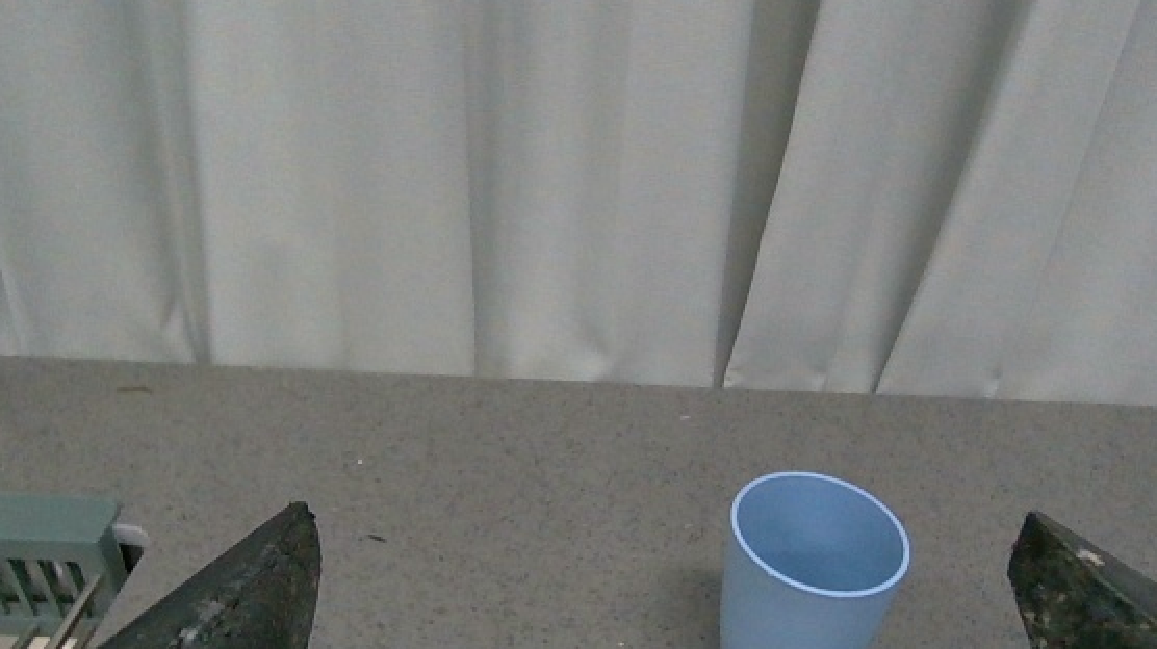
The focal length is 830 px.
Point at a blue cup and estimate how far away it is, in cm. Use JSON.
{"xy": [816, 548], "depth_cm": 41.6}
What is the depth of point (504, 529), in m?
0.510
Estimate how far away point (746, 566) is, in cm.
36.0
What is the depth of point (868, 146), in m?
0.560
